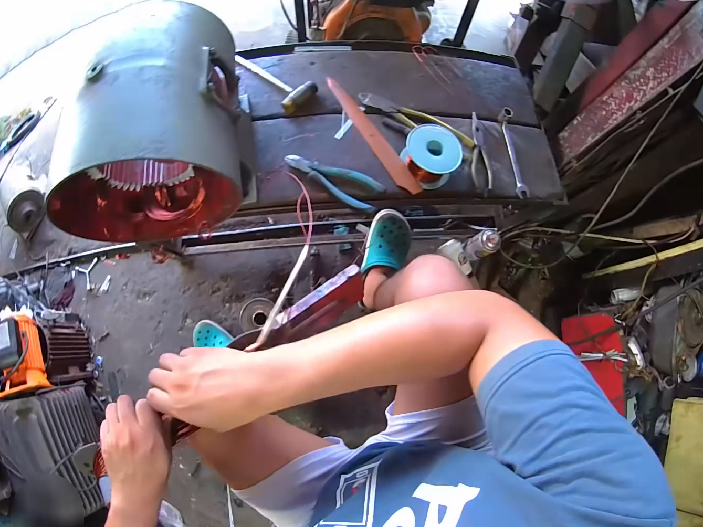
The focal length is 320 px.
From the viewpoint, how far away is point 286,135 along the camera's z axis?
1.901 ft

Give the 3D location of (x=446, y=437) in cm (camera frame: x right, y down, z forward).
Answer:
(13.7, 24.8, 39.9)

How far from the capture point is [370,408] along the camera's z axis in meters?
0.831

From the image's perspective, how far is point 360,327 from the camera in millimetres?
287

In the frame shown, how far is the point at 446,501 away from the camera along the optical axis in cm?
24.0

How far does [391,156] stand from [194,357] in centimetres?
47.7

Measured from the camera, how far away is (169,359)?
0.965 feet

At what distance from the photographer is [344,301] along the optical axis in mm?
403

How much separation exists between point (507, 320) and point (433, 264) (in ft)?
0.497

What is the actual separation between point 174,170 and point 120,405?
393mm

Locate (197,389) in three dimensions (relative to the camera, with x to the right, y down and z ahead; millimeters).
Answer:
(-147, 119, 265)

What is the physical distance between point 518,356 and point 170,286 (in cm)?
94.2

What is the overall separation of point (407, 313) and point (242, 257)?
28.44 inches

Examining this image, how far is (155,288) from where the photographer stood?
2.870 feet

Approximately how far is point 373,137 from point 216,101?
0.321 meters

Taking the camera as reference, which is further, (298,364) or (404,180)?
(404,180)

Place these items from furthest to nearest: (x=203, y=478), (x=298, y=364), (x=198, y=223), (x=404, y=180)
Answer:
1. (x=203, y=478)
2. (x=404, y=180)
3. (x=198, y=223)
4. (x=298, y=364)

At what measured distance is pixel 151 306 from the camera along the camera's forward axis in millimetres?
860

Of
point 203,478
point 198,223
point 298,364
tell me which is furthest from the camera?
point 203,478

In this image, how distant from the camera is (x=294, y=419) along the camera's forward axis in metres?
0.833

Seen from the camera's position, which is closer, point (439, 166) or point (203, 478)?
point (439, 166)

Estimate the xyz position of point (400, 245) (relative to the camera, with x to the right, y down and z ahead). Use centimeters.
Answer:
(12.7, -4.8, 83.2)

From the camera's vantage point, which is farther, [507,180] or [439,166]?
[507,180]
